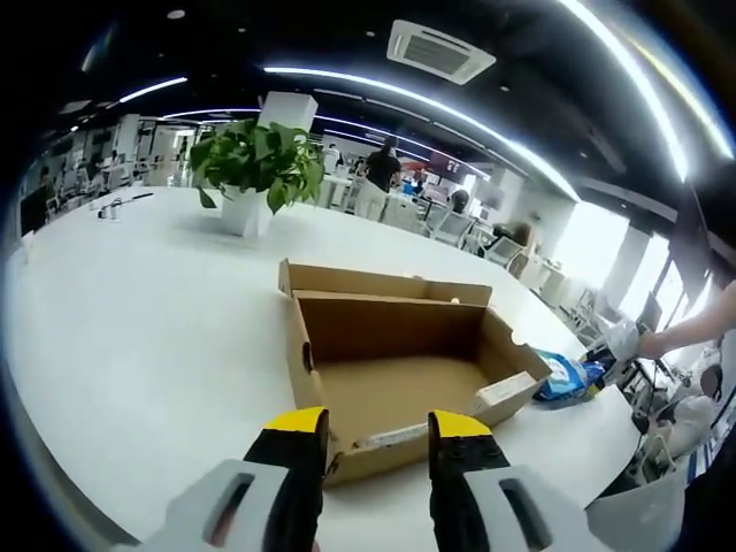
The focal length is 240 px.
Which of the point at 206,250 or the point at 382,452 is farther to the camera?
the point at 206,250

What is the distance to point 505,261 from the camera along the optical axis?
9.280 feet

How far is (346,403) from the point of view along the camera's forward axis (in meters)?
0.24

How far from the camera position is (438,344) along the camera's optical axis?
35.6cm

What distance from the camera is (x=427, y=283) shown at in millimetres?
490

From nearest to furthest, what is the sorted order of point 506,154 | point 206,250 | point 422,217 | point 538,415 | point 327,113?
point 538,415 < point 206,250 < point 422,217 < point 506,154 < point 327,113

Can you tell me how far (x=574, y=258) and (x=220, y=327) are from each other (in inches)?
207.24

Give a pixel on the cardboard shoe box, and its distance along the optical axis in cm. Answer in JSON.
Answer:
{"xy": [397, 385], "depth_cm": 28.3}

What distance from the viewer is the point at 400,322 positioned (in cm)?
30.0

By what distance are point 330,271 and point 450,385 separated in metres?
0.26

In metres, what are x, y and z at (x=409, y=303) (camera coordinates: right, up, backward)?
(0.037, -0.004, -0.289)

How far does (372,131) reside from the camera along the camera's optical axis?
502.0 centimetres

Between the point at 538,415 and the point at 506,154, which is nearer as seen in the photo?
the point at 538,415

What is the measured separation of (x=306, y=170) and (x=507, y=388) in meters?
0.61

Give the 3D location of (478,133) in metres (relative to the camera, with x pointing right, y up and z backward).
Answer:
(1.964, 3.259, -3.642)

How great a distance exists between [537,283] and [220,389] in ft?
15.39

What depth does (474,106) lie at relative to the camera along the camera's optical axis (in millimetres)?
2857

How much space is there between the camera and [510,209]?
4.84 meters
